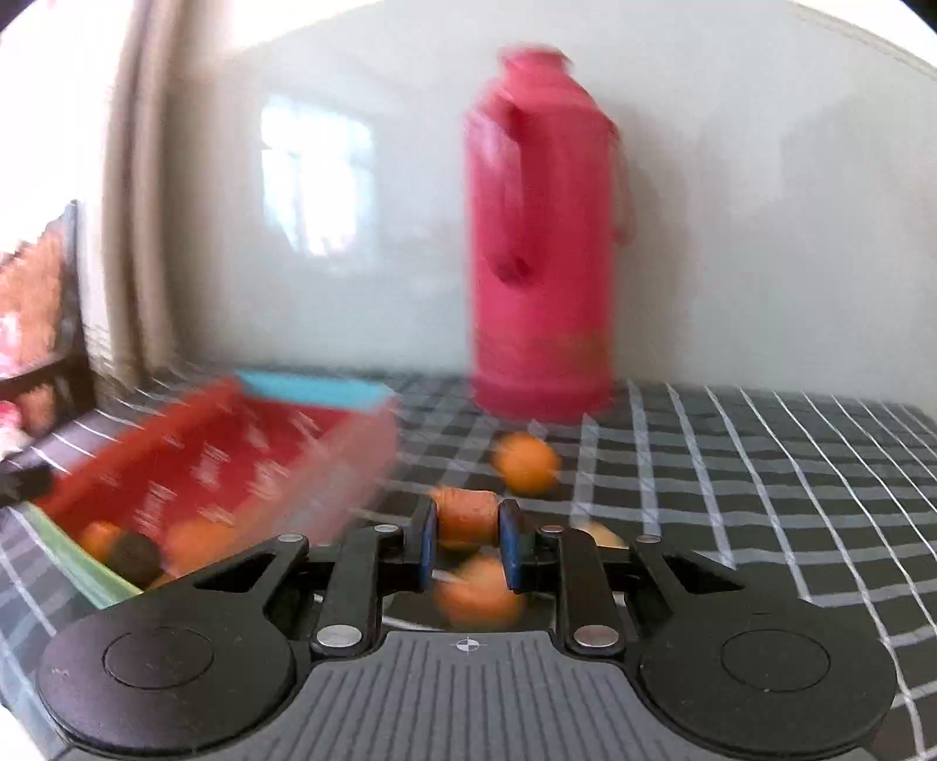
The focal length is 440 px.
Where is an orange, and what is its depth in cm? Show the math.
Position in the image: (525, 460)
Opposite edges: (505, 482), (548, 445)
Apparent size = sqrt((548 - 505)^2 + (482 - 445)^2) = 57 px
Physical size: about 3.7 cm
Distance = focal length * physical size / apparent size = 440 * 3.7 / 57 = 28.6 cm
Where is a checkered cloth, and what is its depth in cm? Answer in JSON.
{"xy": [814, 495], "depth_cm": 24.7}
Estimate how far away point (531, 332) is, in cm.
37.8
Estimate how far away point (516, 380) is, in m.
0.396
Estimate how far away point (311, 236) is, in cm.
56.4
